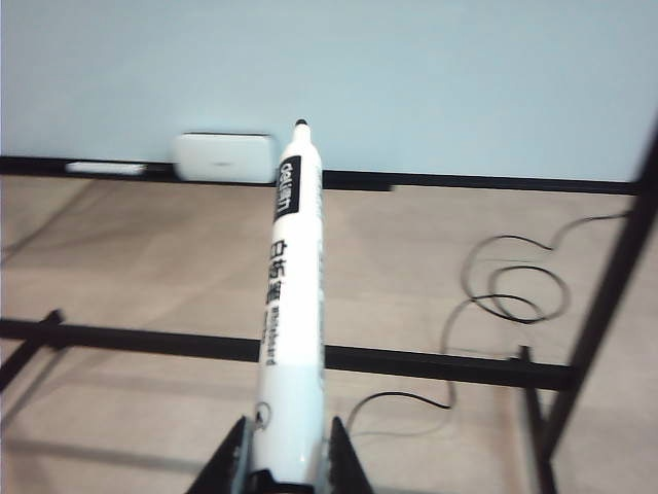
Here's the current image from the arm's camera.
(1) Distance of the surface at (x=588, y=211) from the lens? Use a full sentence.
Solution: From the viewpoint of this photo, the surface at (x=588, y=211) is 172.7 centimeters away.
(2) Find the depth of the surface at (x=183, y=225). Use a full sentence.
Solution: The surface at (x=183, y=225) appears at a camera distance of 182.1 centimeters.
(3) From this vantage point, how far off is the surface at (x=447, y=251)? Tell me briefly.
Solution: The surface at (x=447, y=251) sits 158.0 centimeters from the camera.
(4) What's nearer the camera in this picture, the surface at (x=80, y=457) or the surface at (x=143, y=178)? Use a full sentence.
Solution: Of the two, the surface at (x=80, y=457) and the surface at (x=143, y=178), the one nearest the camera is the surface at (x=143, y=178).
